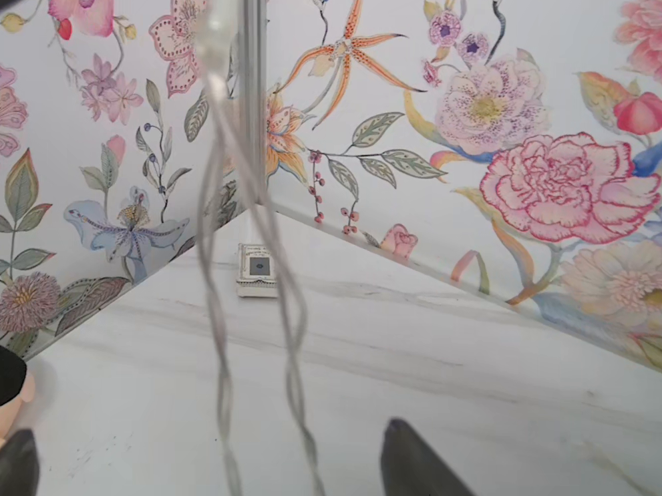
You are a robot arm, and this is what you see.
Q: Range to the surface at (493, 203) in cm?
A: Somewhere near 65.5 centimeters.
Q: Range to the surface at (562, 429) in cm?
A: Somewhere near 53.9 centimeters.
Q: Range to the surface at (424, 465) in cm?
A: Somewhere near 9.0 centimeters.
